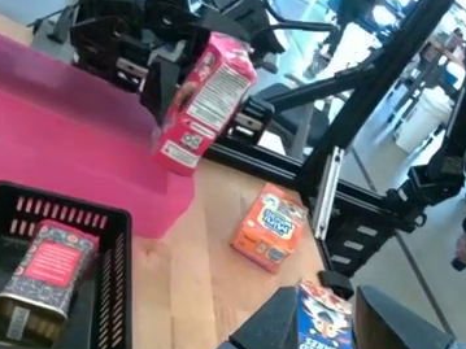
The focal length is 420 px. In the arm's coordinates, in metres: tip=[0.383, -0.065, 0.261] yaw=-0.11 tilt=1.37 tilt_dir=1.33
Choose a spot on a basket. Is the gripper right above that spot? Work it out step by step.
Basket: at (92, 335)
Spot straight below the gripper: below the image
Offset right in the image ≈ -0.050 m
Offset up in the image ≈ 0.156 m
Image right, in the arm's axes = (cos(yaw), sin(yaw)) = (cos(-0.11), sin(-0.11)) = (0.994, -0.110)
Image up, in the arm's axes = (-sin(yaw), cos(yaw)) = (0.110, 0.994)
Move = offset right × image right + offset up × image up = -0.050 × (0.994, -0.110) + 0.156 × (0.110, 0.994) = (-0.033, 0.161) m
Target = tip + move = (0.383, -0.065) + (-0.033, 0.161) = (0.350, 0.096) m
Length of the move = √((-0.033)² + 0.161²) = 0.164 m
Lined up (within 0.02 m)? 0.164 ≥ 0.02, so no
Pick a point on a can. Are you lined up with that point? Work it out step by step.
Can: at (31, 302)
Spot straight below the gripper: below the image
Offset right in the image ≈ -0.094 m
Offset up in the image ≈ 0.118 m
Image right, in the arm's axes = (cos(yaw), sin(yaw)) = (cos(-0.11), sin(-0.11)) = (0.994, -0.110)
Image up, in the arm's axes = (-sin(yaw), cos(yaw)) = (0.110, 0.994)
Move = offset right × image right + offset up × image up = -0.094 × (0.994, -0.110) + 0.118 × (0.110, 0.994) = (-0.080, 0.128) m
Target = tip + move = (0.383, -0.065) + (-0.080, 0.128) = (0.303, 0.063) m
Length of the move = √((-0.080)² + 0.128²) = 0.151 m
Lined up (within 0.02 m)? 0.151 ≥ 0.02, so no
